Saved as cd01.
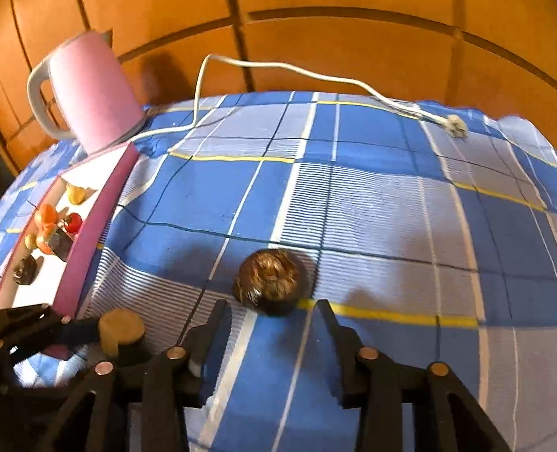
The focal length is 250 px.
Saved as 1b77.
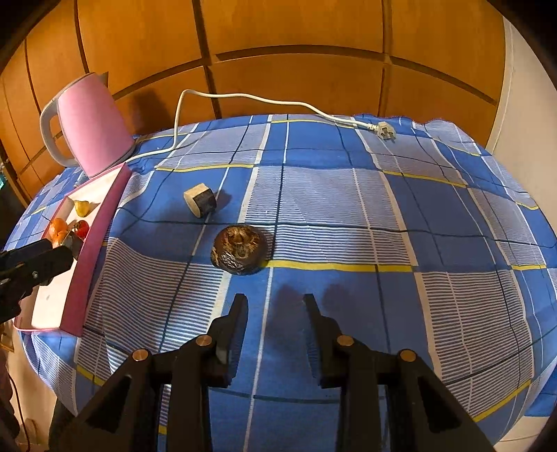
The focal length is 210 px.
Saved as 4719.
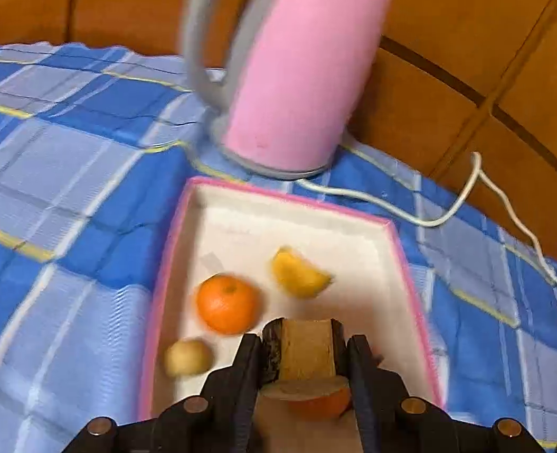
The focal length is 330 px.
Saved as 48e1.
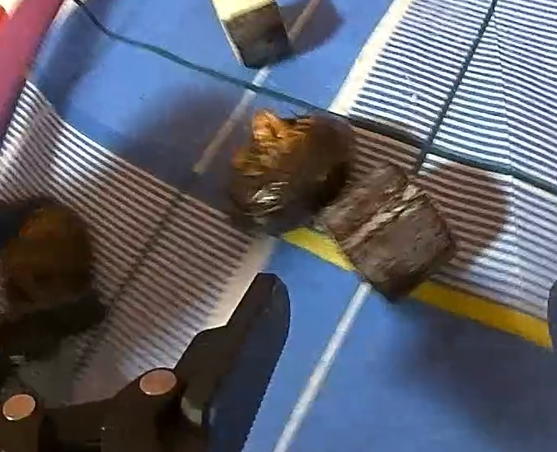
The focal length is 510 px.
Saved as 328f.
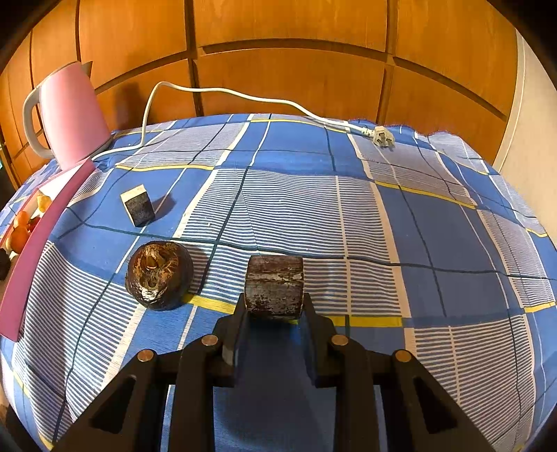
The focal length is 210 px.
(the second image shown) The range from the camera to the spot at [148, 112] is 16.3 inches.
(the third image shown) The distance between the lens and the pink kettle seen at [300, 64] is 10.0 inches.
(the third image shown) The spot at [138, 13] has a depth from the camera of 17.3 inches.
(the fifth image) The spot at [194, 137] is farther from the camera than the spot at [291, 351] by 7.6 inches.
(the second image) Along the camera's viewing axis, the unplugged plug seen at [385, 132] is 12.4 inches out.
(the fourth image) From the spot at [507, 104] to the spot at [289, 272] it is 3.8 inches.
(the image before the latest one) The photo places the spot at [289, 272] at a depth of 6.7 inches.
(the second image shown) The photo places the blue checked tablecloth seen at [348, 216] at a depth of 8.4 inches.
